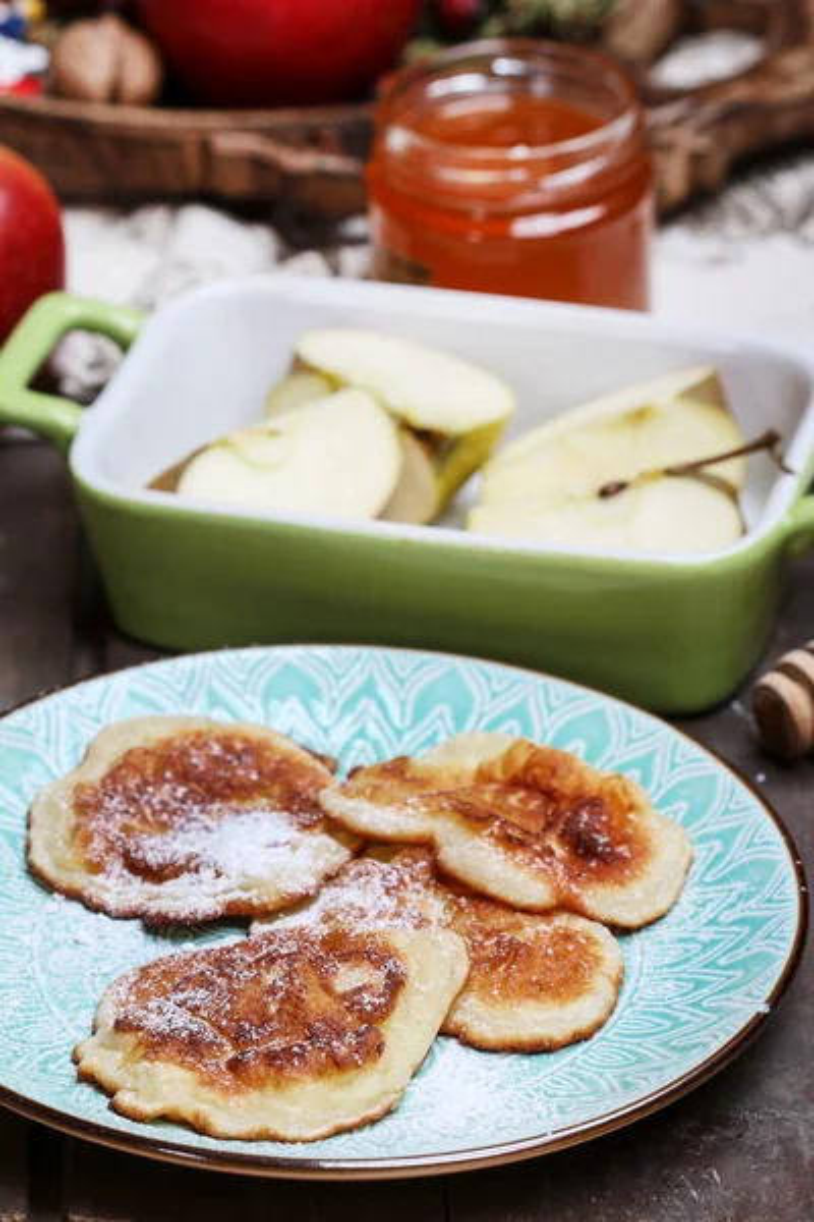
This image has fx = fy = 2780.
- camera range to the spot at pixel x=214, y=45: 0.965 m.
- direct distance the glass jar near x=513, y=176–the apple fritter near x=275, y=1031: 0.309 m.
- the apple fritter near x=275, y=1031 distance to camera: 0.588 m.
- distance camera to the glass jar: 0.803 m.
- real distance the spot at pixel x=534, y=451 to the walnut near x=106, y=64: 0.281 m.
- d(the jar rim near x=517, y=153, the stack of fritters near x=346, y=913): 0.277 m.
